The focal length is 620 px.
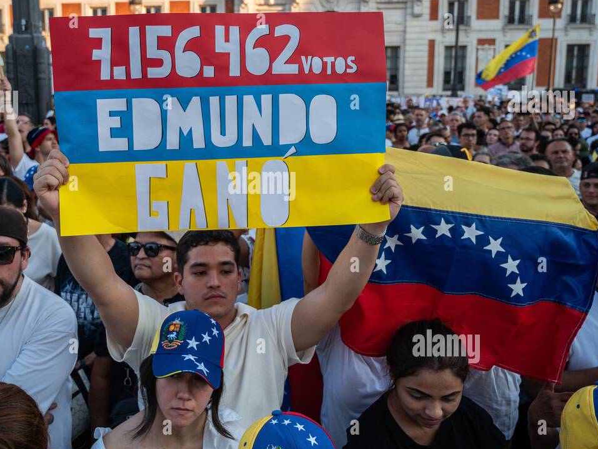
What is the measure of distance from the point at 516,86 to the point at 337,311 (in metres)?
31.9

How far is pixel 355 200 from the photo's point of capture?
223cm

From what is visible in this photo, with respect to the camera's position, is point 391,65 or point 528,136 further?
point 391,65

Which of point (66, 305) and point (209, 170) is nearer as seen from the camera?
point (209, 170)

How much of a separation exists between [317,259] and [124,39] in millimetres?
1235

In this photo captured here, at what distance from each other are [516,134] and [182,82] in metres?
10.5

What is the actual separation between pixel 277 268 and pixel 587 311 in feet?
4.51

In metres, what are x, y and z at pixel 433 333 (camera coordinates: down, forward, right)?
(0.43, 2.52, 0.53)

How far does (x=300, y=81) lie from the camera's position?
225 centimetres

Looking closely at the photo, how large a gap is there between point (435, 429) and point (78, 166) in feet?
5.21

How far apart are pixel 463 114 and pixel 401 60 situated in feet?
55.7

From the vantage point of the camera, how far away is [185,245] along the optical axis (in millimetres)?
2498

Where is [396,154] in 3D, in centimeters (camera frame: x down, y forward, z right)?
(-32, 287, 44)

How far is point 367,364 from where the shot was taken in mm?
2638

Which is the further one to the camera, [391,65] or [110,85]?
[391,65]

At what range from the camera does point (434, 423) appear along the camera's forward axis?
2.28 metres

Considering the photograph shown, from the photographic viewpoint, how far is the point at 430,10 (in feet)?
106

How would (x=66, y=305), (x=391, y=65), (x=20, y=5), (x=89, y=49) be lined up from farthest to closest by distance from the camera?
1. (x=391, y=65)
2. (x=20, y=5)
3. (x=66, y=305)
4. (x=89, y=49)

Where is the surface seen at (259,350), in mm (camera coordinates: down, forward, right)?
(465, 2307, -149)

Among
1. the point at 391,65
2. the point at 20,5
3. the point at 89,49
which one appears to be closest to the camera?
the point at 89,49

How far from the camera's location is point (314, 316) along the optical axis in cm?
234

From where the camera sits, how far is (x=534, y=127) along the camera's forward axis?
9.07 m

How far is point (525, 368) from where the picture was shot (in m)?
2.71
